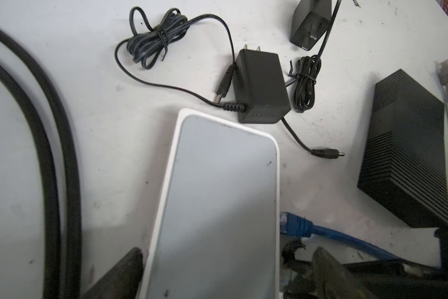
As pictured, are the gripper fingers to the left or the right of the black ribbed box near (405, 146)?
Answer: left
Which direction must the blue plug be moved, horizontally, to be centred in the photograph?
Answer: left
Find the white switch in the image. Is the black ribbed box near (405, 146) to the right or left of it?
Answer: right
